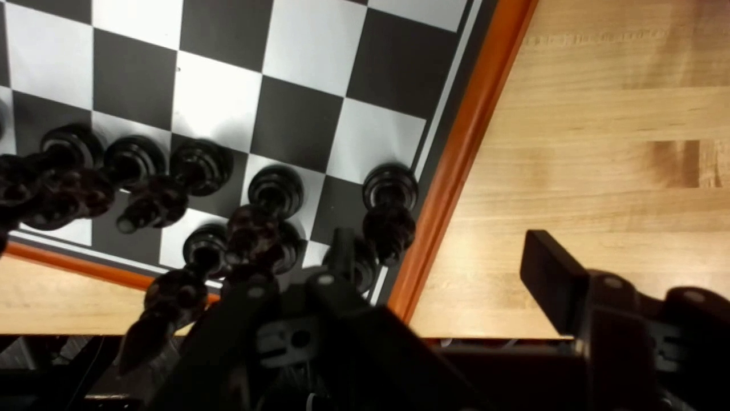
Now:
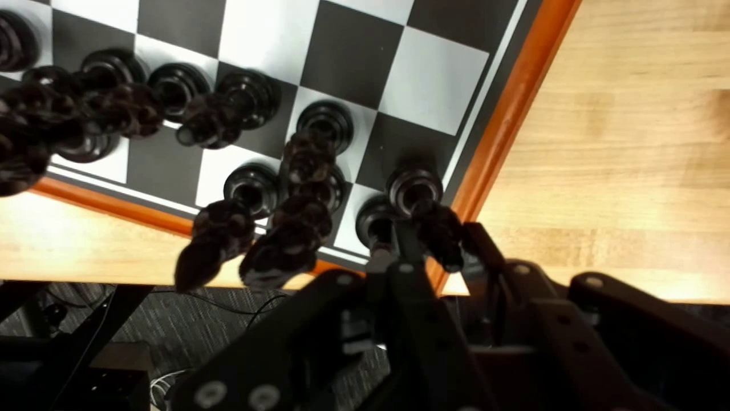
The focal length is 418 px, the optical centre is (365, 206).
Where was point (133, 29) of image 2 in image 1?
[89, 107]
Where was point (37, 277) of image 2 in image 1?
[15, 330]
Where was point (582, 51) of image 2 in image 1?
[519, 110]
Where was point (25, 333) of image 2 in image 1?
[28, 366]
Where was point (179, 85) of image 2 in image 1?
[134, 159]
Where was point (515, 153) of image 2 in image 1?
[464, 204]
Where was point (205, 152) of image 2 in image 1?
hidden
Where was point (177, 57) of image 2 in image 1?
[132, 130]
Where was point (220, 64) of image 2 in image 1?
[173, 135]
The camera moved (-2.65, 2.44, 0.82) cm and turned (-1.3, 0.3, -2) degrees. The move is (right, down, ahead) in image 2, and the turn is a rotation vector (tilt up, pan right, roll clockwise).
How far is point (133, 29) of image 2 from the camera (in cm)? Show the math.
Match in image 1: (89, 107)
Lens distortion: small
Without the rotation = (89, 107) rotated by (1.3, -0.3, 2) degrees = (88, 87)
Parallax in y = 87 - 29 = 58 px
Pixels from centre = 87 - 206 = -119 px
Depth = (focal length * move down - pixels from centre * move ahead) / parallax = (418 * 2.44 - (-119) * 0.82) / 58 = (1019.92 - (-97.58)) / 58 = 1117.5 / 58 = 19.3 cm
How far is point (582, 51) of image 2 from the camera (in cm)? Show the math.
Match in image 1: (519, 110)
Lens distortion: small
Without the rotation = (519, 110) rotated by (1.3, -0.3, 2) degrees = (521, 106)
Parallax in x = 521 - 582 = -61 px
Pixels from centre = 521 - 365 = 156 px
Depth = (focal length * move right - pixels from centre * move ahead) / parallax = (418 * (-2.65) - 156 * 0.82) / (-61) = (-1107.7 - 127.92) / (-61) = -1235.62 / (-61) = 20.3 cm
